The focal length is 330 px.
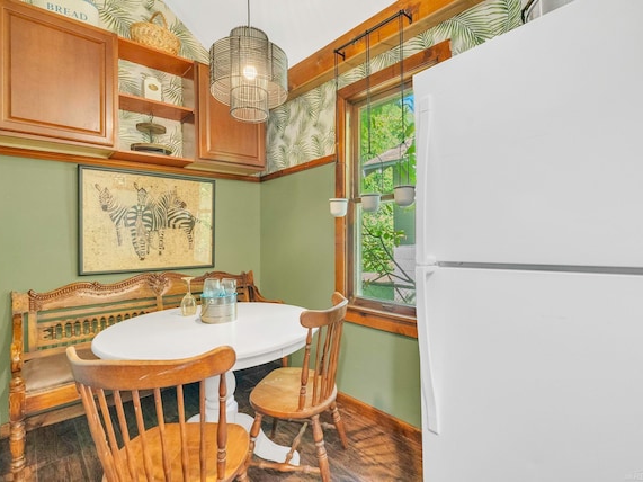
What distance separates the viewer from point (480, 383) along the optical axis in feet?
3.22

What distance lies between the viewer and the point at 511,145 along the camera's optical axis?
0.92m

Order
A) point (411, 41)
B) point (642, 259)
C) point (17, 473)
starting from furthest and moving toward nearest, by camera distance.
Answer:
1. point (411, 41)
2. point (17, 473)
3. point (642, 259)

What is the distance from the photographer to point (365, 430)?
82.5 inches

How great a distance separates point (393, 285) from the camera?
2.24m

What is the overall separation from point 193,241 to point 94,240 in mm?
701

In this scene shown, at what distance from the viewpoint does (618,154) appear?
2.47 feet

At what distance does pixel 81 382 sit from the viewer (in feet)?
3.15

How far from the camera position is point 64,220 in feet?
7.64

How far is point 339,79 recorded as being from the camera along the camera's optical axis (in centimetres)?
247

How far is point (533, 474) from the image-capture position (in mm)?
886

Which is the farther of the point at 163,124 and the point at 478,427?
the point at 163,124

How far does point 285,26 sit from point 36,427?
3198 mm

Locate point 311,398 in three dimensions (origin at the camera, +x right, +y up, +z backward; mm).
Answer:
(-49, -777, -1650)

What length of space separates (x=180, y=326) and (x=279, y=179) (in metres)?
1.66

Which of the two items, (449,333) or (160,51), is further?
(160,51)

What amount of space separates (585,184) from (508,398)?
0.60 meters

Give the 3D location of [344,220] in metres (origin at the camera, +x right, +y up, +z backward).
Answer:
(0.17, 0.15, -2.45)

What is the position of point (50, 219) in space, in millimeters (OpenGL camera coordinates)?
(-1819, 147, -2276)

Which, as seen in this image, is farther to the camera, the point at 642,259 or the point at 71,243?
the point at 71,243

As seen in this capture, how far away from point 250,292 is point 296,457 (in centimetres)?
155

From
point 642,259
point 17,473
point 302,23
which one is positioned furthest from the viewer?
point 302,23

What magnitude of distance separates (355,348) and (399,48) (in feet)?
6.56
